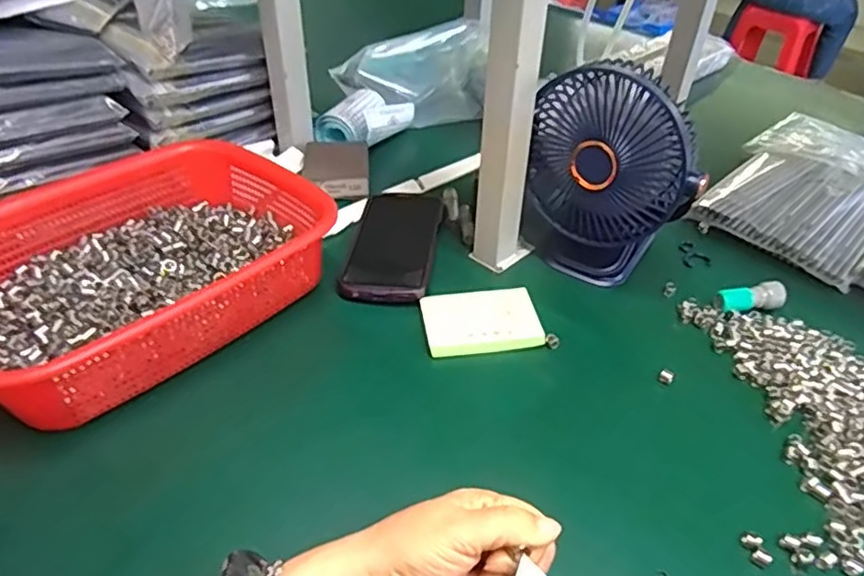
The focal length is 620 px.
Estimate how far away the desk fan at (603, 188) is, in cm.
54.4
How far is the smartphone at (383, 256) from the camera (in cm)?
59.7
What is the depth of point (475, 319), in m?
0.51
